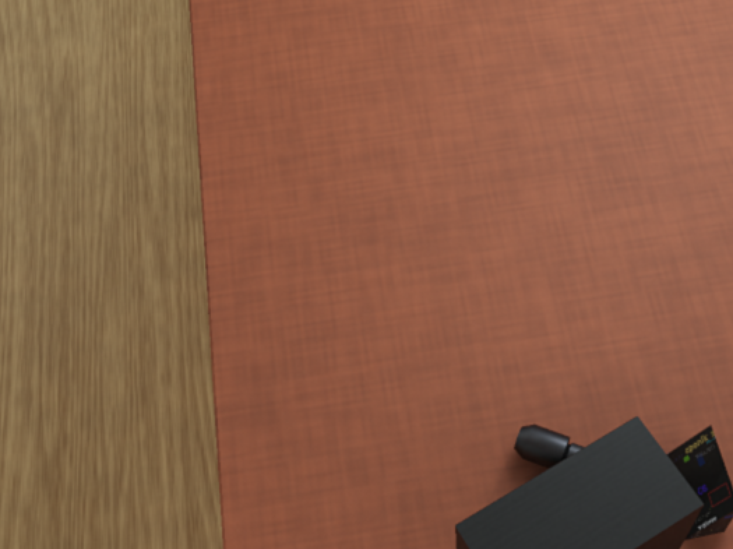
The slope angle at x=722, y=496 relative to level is 59°.
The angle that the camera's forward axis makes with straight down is 31°.
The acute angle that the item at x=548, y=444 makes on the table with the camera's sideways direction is 24°.
